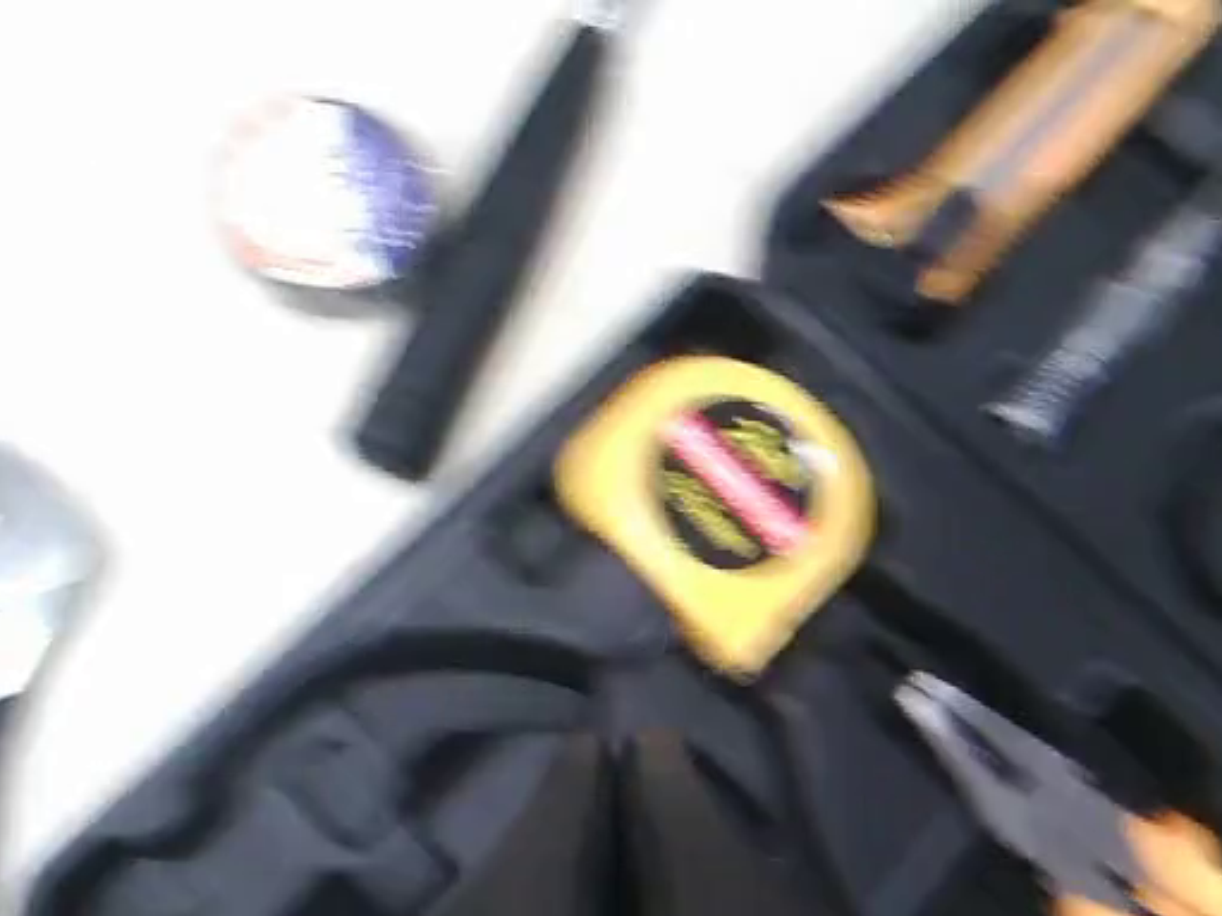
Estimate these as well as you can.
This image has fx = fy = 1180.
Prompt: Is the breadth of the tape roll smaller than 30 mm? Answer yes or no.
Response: No

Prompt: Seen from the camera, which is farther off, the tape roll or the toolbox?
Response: tape roll

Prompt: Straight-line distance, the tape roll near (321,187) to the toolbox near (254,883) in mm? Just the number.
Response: 175

